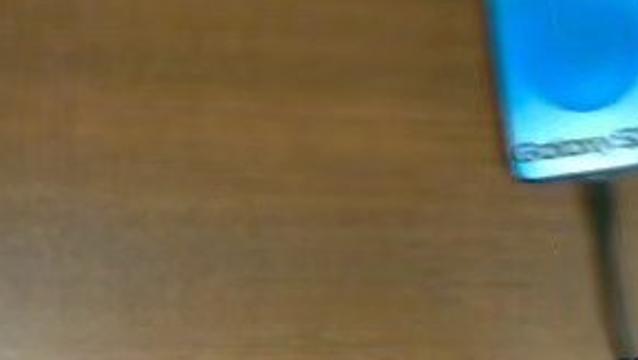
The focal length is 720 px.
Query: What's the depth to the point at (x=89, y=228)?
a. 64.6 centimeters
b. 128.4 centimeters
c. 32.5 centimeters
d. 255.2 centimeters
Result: c. 32.5 centimeters
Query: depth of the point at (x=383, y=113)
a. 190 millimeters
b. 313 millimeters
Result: b. 313 millimeters
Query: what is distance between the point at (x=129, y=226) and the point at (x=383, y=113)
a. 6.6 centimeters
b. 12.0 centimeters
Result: b. 12.0 centimeters
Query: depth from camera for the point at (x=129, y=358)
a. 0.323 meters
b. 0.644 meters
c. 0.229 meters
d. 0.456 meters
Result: a. 0.323 meters
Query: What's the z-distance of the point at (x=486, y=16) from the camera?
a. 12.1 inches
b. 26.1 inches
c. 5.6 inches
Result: a. 12.1 inches
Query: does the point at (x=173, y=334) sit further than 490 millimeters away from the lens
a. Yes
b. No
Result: b. No
